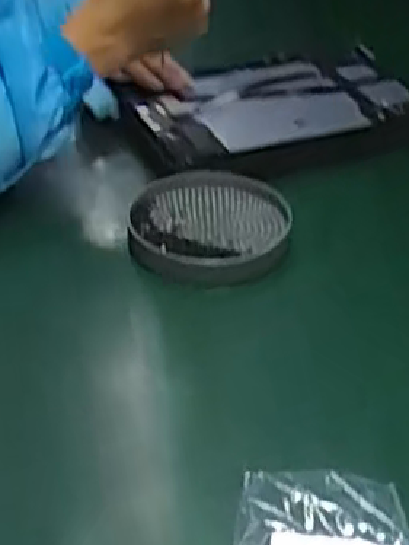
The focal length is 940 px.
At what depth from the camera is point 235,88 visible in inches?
32.01

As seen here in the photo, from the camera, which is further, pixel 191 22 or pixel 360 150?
pixel 360 150

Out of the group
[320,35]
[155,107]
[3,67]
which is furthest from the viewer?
[320,35]

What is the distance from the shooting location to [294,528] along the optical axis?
0.46 m

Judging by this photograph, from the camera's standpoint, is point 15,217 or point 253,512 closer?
point 253,512

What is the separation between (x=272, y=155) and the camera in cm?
74.5

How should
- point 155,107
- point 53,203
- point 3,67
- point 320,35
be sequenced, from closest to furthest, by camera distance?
point 3,67, point 53,203, point 155,107, point 320,35

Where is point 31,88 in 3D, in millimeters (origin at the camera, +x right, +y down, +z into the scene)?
(-118, -125, 656)

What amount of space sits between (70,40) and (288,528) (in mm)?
379

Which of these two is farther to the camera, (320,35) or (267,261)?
(320,35)

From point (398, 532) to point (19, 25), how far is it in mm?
413

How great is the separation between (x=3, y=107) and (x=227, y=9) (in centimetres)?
62.1

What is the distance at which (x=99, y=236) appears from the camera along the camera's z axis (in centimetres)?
73.0

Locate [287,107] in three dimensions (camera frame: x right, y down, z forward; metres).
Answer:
(0.071, -0.140, 0.820)

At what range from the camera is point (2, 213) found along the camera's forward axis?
0.69 meters

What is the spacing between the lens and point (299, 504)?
468 millimetres

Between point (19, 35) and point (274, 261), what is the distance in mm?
228

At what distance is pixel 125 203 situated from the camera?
28.83 inches

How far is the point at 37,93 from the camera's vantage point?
660mm

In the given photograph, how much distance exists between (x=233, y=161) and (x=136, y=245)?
11.7 cm

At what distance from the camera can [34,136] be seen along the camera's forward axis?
67.4 centimetres

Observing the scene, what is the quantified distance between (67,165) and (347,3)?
0.73m

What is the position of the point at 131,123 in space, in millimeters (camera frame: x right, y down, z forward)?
(-57, -116, 751)
